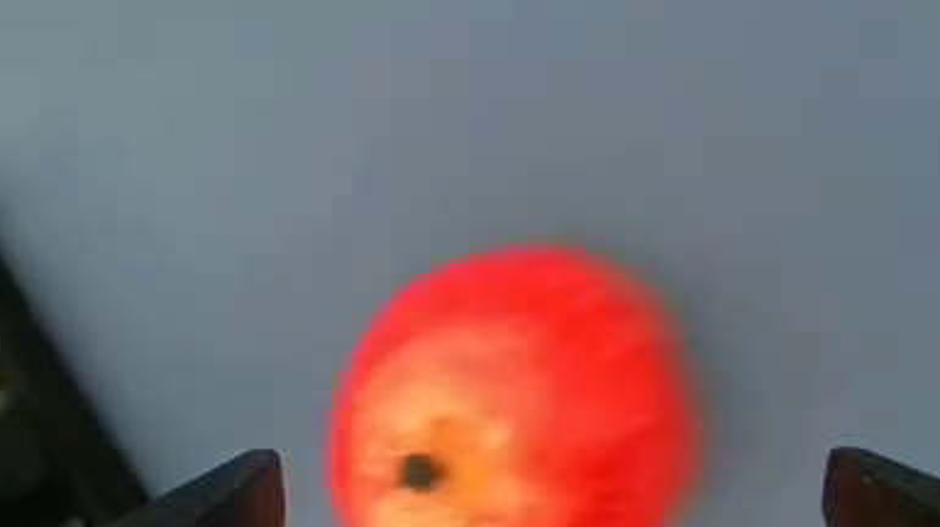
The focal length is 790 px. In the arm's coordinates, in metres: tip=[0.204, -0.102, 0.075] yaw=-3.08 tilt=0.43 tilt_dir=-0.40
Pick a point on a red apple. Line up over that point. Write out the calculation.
Red apple: at (516, 425)
Spot straight below the gripper: (619, 414)
Error right in the picture ≈ -0.017 m
Error up in the picture ≈ -0.002 m
Picture right, in the arm's axes = (cos(yaw), sin(yaw)) = (cos(-3.08), sin(-3.08)) = (-0.998, -0.062)
Picture up, in the arm's axes = (-sin(yaw), cos(yaw)) = (0.062, -0.998)
Move = error right * picture right + error up * picture up = -0.017 * (-0.998, -0.062) + (-0.002) * (0.062, -0.998) = (0.017, 0.003) m
Target = tip + move = (0.204, -0.102) + (0.017, 0.003) = (0.221, -0.099) m
Length of the move = sqrt(0.017^2 + 0.003^2) = 0.017 m
Lined up before the move (within 0.02 m)? 0.017 < 0.02, so yes
